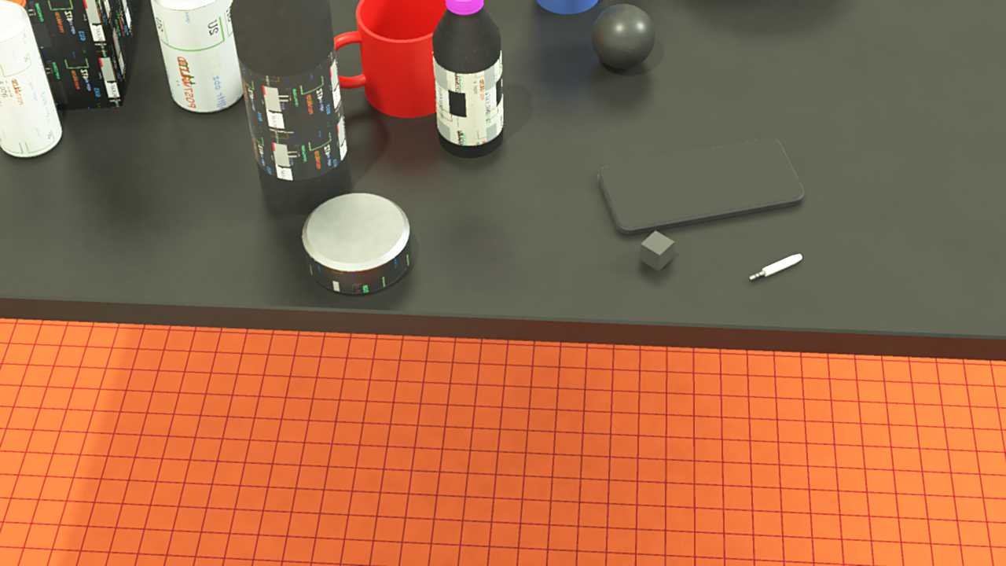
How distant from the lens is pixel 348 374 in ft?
6.893

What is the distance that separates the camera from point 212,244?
1347mm

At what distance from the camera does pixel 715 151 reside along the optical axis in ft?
4.583

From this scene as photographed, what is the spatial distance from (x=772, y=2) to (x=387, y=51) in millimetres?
385

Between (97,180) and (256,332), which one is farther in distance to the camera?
(256,332)

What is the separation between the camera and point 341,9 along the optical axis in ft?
5.072

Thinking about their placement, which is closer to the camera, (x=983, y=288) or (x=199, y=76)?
(x=983, y=288)

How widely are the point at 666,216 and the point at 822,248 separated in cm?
12.8

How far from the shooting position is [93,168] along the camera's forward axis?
141.0cm

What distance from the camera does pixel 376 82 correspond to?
1.428 m

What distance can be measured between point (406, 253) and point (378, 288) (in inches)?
1.42

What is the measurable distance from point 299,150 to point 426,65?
155mm

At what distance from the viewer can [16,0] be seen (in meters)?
2.622

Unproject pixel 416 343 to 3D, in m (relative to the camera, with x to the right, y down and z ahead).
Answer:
(-0.111, 0.079, 2.132)

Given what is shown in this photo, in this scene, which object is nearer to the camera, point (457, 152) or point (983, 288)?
point (983, 288)

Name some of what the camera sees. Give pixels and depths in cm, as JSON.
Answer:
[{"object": "can", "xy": [357, 243], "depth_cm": 129.7}, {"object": "block", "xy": [657, 251], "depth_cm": 130.7}]

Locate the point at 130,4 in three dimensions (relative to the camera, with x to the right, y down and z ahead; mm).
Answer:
(-344, -258, 1528)

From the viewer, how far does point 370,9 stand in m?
1.434
